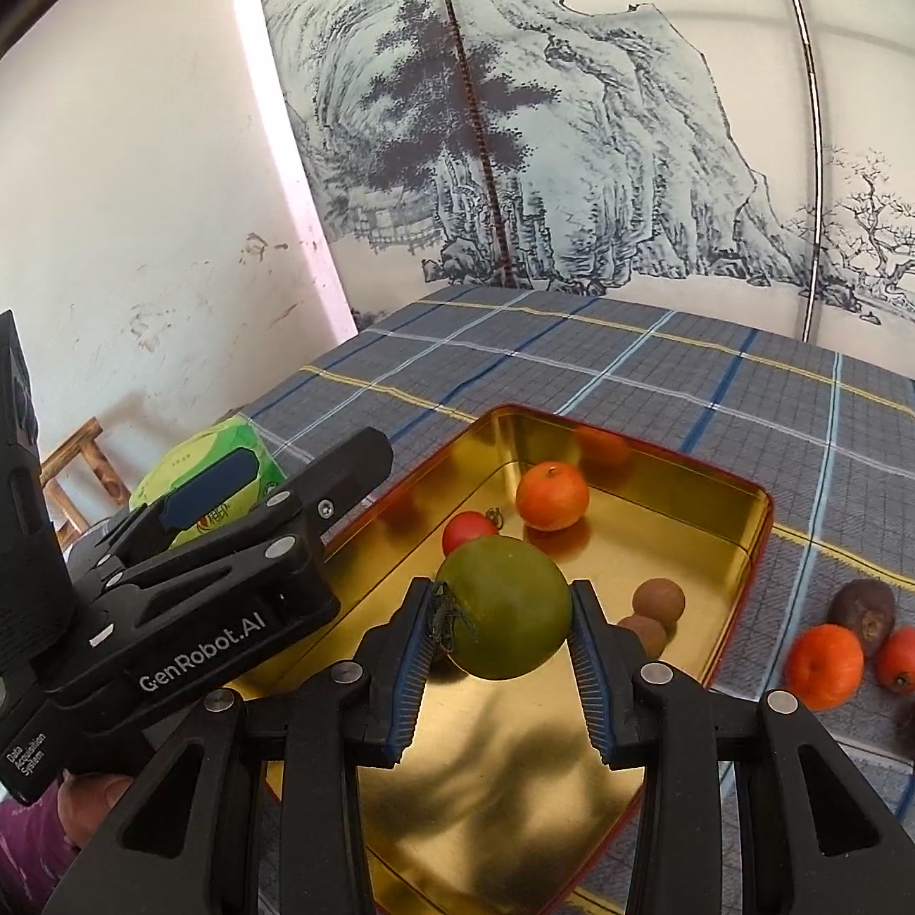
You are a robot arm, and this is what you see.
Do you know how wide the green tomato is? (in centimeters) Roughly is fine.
3 cm
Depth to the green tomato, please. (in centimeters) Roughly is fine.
10 cm
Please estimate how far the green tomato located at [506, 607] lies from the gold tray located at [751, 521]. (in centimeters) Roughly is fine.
16 cm
